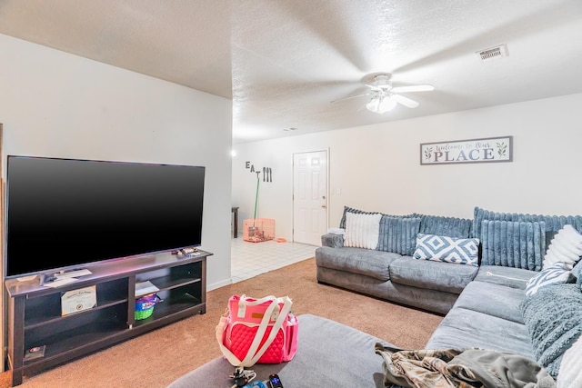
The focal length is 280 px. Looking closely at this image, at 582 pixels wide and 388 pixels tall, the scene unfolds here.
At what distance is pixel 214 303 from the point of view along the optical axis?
298 cm

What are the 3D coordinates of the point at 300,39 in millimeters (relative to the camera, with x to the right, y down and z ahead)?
(69, -1123, 2047)

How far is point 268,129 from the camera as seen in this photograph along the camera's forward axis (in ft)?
17.6

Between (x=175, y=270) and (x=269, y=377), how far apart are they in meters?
1.94

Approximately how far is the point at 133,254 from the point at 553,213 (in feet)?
15.1

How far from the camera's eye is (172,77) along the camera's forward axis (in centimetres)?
280

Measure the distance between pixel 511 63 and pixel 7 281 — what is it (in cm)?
424

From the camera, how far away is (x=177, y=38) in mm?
2041

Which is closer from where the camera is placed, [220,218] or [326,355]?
[326,355]

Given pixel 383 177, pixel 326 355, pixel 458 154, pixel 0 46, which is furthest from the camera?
pixel 383 177

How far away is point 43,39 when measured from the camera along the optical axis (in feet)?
6.78

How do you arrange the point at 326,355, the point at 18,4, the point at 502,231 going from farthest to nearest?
the point at 502,231 → the point at 18,4 → the point at 326,355

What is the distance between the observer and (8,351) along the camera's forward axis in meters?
1.95

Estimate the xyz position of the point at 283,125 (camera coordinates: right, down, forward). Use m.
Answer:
(-0.14, -1.22, 5.05)

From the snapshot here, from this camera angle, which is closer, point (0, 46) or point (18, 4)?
point (18, 4)

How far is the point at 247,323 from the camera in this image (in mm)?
1396

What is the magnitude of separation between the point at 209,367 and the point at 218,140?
8.48ft

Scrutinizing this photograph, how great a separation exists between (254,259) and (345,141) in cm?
270

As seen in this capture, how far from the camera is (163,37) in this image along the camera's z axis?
80.0 inches

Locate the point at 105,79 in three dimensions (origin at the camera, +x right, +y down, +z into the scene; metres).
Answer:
(-1.64, -1.01, 2.49)

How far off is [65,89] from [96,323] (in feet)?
6.33

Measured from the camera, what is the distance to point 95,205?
2170mm

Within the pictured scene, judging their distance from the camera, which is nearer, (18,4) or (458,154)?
(18,4)
